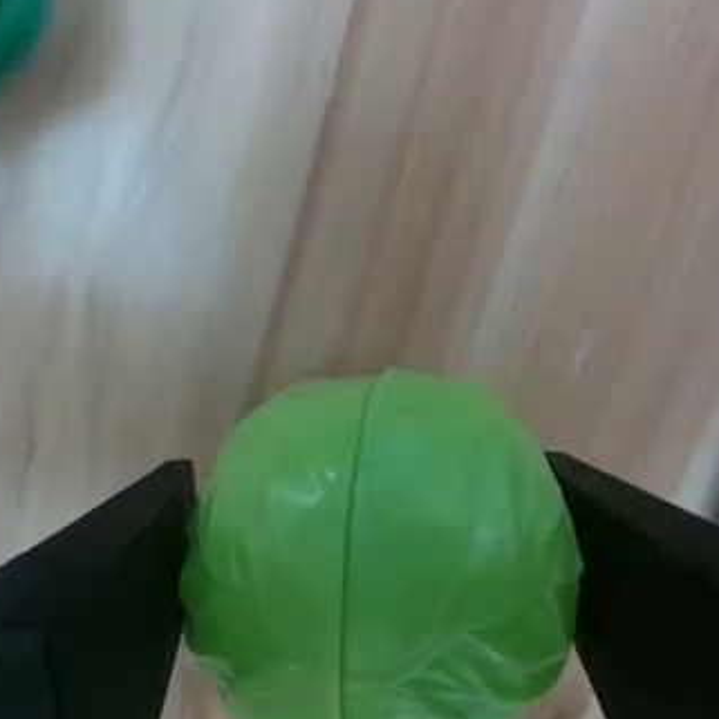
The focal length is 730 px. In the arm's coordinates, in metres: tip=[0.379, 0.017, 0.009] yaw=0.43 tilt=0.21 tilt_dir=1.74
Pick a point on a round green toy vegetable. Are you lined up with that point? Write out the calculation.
Round green toy vegetable: at (386, 565)
Spot straight below the gripper: (362, 490)
Gap right in the image ≈ -0.002 m
Gap up in the image ≈ 0.003 m
Image right, in the arm's axes = (cos(yaw), sin(yaw)) = (cos(0.43), sin(0.43)) = (0.909, 0.417)
Image up, in the arm's axes = (-sin(yaw), cos(yaw)) = (-0.417, 0.909)
Move = gap right · image right + gap up · image up = -0.002 · (0.909, 0.417) + 0.003 · (-0.417, 0.909) = (-0.003, 0.002) m
Target = tip + move = (0.379, 0.017) + (-0.003, 0.002) = (0.376, 0.019) m
Length of the move = √((-0.003)² + 0.002²) = 0.004 m
Lined up (within 0.02 m)? 0.004 < 0.02, so yes
